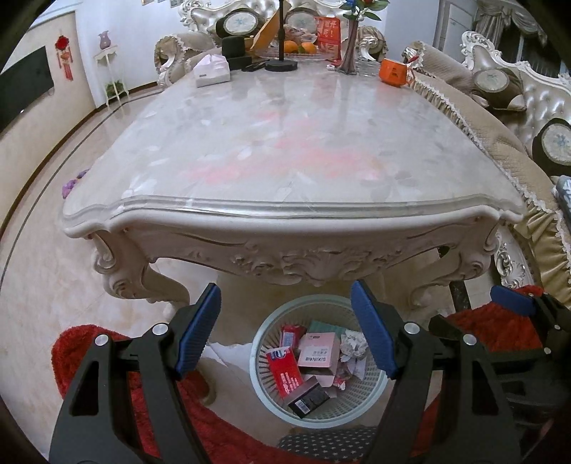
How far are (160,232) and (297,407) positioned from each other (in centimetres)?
33.8

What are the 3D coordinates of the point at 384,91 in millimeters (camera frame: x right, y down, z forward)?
(258, -366, 442)

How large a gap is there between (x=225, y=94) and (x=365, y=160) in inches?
12.89

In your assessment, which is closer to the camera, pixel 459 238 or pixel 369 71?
pixel 459 238

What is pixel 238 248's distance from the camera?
0.279m

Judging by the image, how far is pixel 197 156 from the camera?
231 millimetres

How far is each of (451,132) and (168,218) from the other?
0.520 metres

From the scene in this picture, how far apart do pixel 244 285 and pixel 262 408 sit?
0.375 meters

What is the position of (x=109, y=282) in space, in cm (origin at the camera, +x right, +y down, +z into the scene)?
(-31.1, 8.9, 28.9)

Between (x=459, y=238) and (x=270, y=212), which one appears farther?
(x=459, y=238)

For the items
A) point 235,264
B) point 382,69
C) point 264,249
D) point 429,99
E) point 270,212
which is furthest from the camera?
point 429,99

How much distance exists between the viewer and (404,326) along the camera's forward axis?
2.83 inches

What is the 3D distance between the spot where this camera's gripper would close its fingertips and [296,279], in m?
0.208

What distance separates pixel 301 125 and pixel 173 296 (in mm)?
449

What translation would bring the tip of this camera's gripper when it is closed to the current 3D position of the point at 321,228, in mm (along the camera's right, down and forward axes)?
(32, -38, 59)

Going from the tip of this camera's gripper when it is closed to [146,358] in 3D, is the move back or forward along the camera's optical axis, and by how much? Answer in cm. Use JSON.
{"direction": "back", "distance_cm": 7.5}

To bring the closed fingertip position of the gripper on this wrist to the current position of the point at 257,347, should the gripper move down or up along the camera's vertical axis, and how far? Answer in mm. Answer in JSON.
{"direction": "down", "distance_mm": 162}

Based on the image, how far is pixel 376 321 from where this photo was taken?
81mm

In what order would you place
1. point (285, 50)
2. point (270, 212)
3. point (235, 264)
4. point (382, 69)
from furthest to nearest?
point (285, 50)
point (382, 69)
point (235, 264)
point (270, 212)

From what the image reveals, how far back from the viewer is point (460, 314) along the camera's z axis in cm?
35.0

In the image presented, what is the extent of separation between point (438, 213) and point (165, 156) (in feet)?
1.076

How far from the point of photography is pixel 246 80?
449mm

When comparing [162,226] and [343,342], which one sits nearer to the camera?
[162,226]

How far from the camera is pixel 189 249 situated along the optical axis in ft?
0.963

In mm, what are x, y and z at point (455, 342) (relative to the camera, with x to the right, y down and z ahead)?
(73, 47, 64)

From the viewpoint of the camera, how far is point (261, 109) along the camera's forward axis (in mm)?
312

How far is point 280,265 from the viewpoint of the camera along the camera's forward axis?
310 millimetres
